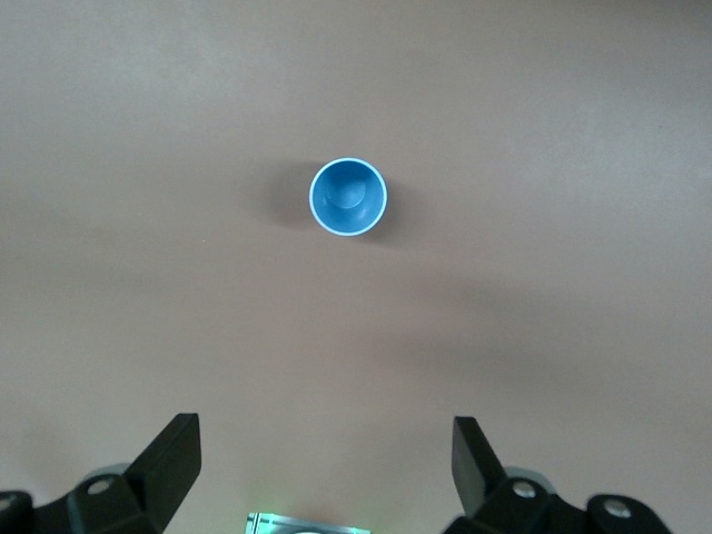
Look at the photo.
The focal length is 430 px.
What's the approach distance from the fingertips to the light-blue cup? A rough figure will do.
about 389 millimetres
which direction should the robot hand go, and how much, to face the light-blue cup straight on
A rough figure will do.
1 millimetre right, then 111 millimetres up
